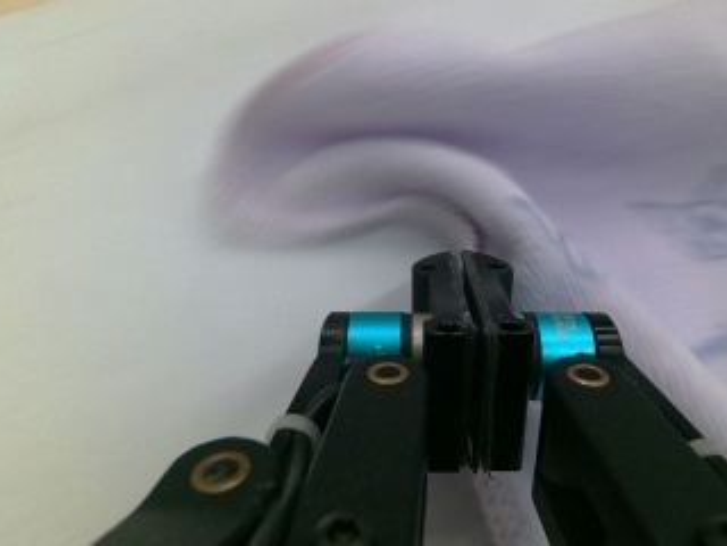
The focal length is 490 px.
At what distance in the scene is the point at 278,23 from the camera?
0.177 metres

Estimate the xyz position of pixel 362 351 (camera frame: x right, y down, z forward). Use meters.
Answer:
(0.000, 0.013, 0.083)

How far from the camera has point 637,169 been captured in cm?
12.6

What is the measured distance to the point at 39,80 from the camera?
171 millimetres

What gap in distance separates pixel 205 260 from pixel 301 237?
0.087 feet

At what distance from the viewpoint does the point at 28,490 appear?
4.21 inches

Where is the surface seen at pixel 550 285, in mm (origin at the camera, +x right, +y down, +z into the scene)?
(39, 3, 98)

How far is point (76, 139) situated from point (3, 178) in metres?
0.022

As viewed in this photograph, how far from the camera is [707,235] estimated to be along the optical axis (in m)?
0.121

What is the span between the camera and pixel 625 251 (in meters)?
0.117

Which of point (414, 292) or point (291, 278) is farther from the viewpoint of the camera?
point (291, 278)

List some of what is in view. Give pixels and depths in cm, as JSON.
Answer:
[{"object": "cloth", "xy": [609, 137], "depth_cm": 12.5}]

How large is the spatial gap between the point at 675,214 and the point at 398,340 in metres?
0.094

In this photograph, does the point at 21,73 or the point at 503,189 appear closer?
the point at 503,189

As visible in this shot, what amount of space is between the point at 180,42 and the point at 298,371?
0.129 metres

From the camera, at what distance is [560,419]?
6.5 centimetres

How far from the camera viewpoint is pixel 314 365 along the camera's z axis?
0.263 feet

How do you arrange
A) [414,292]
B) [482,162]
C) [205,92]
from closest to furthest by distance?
[414,292] → [482,162] → [205,92]
